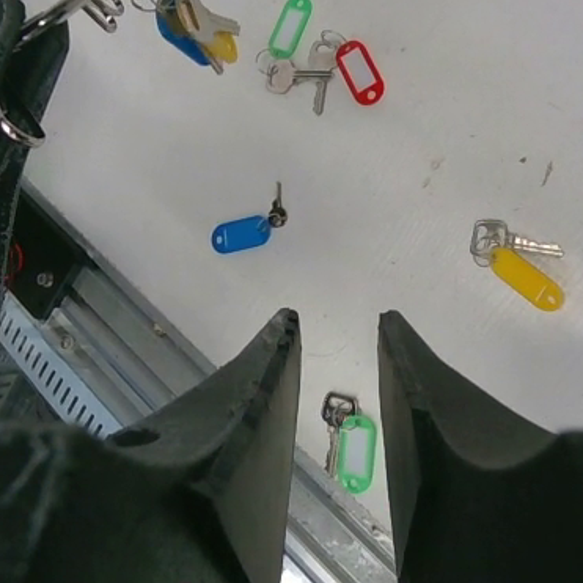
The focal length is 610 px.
The gripper backs away from the red tag located at column 359, row 68 by moving to the left.
Out of the blue tag located at column 245, row 233 and the green key tag located at column 359, row 432, the one positioned farther from the gripper's fingertips is the blue tag.
The way the green key tag located at column 359, row 432 must go, vertically in the frame, to land at the red tag located at column 359, row 68 is up.
